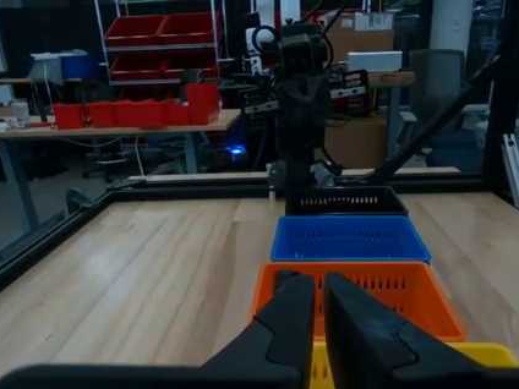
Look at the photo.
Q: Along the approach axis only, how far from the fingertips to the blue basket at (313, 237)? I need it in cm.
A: I'd say 34.9 cm.
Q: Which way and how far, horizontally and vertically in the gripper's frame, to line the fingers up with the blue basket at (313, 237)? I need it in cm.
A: In the gripper's own frame, pointing the fingers straight at the blue basket at (313, 237) calls for a shift of 1.9 cm right and 12.5 cm down.
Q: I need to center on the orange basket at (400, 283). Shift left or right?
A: Right!
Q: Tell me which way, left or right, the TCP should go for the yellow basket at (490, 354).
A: Easy: right.
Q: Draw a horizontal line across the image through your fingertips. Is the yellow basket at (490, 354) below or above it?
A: In the image, the yellow basket at (490, 354) is below the fingertips.
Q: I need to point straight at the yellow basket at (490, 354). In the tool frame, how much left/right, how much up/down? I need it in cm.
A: Move the gripper 11.5 cm right and 10.4 cm down.
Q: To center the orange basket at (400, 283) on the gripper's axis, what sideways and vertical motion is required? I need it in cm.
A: Move 9.3 cm right and 12.1 cm down.
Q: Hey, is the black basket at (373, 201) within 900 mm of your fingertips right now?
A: Yes
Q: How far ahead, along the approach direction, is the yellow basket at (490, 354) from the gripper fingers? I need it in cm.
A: 10.6 cm forward.
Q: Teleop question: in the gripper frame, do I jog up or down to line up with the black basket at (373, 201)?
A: In the end effector's frame, the vertical direction toward the black basket at (373, 201) is down.
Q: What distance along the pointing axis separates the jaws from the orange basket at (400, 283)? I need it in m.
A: 0.229 m or so.
